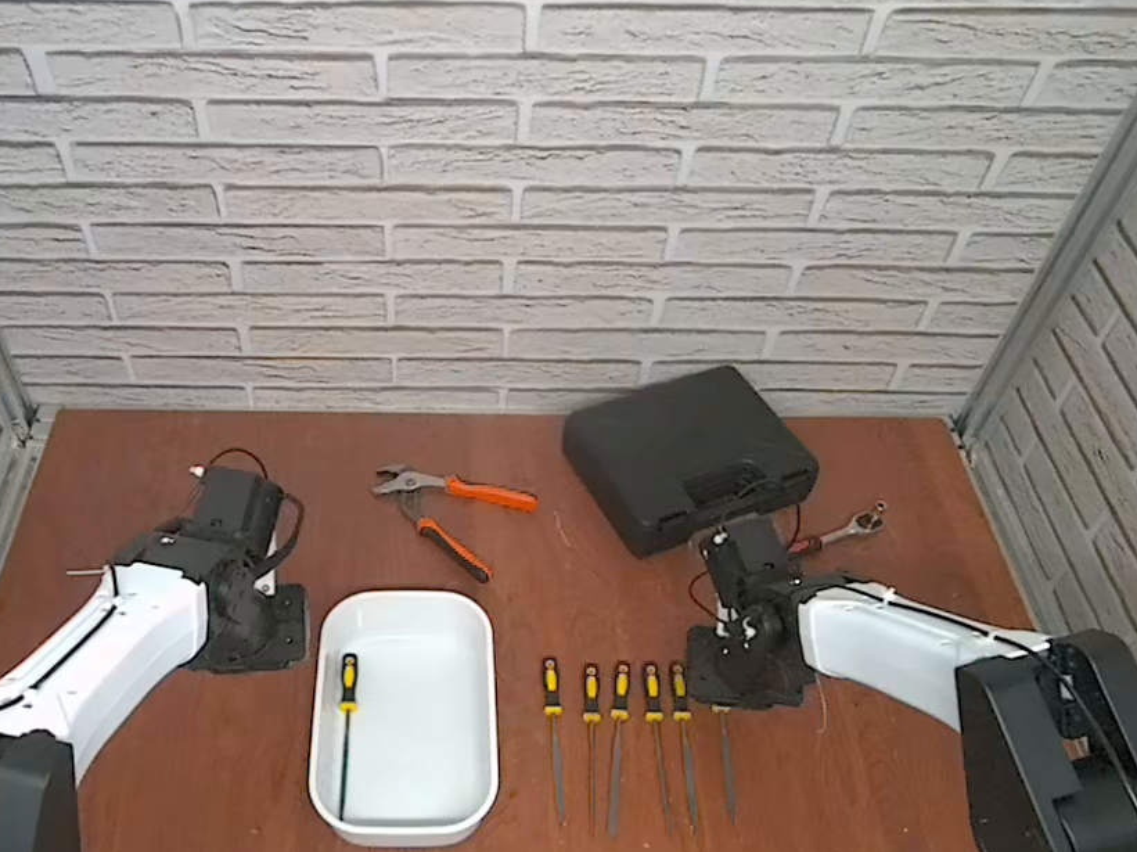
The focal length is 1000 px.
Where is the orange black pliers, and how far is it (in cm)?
(409, 484), 115.0 cm
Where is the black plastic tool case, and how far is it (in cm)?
(666, 462), 112.7 cm
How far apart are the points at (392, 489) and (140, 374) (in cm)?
35.5
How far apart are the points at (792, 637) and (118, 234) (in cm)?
80.0
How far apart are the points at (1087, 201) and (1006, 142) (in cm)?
11.1
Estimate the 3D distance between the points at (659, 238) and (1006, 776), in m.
0.72
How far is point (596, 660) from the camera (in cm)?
101.6
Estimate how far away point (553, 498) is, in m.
1.15
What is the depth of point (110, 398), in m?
1.26
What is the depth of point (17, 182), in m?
1.03
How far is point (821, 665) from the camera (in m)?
0.70
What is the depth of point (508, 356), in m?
1.21
